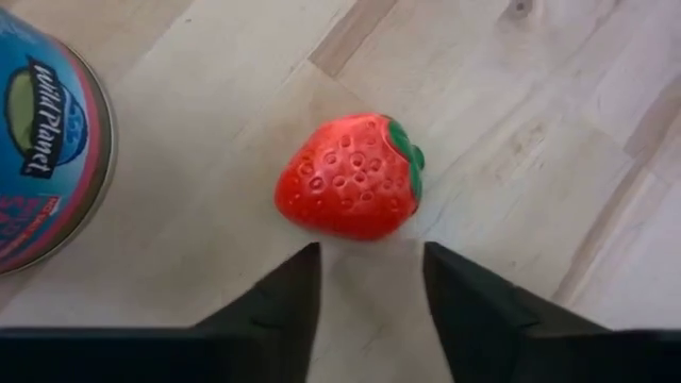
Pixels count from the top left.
If the image's left-right axis were reversed, which side of the tuna can at (55,118) would the strawberry at (348,186) be on: left or right?
=> left
In this frame rotated by 180 degrees, is the strawberry at (348,186) to the left or right of the tuna can at (55,118)?
=> left
